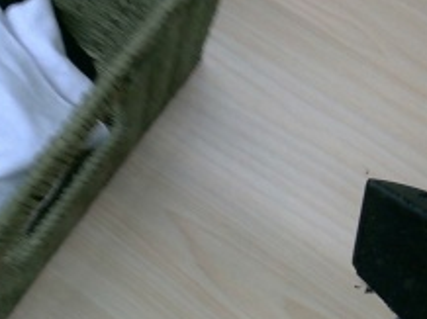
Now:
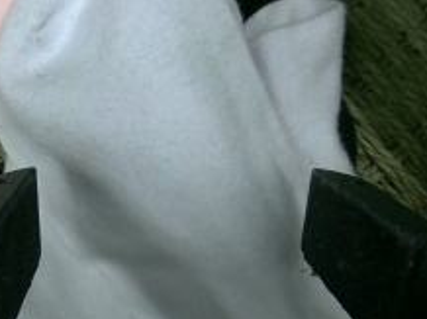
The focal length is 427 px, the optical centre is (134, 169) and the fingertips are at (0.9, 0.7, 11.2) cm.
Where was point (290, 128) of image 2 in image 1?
[27, 46]
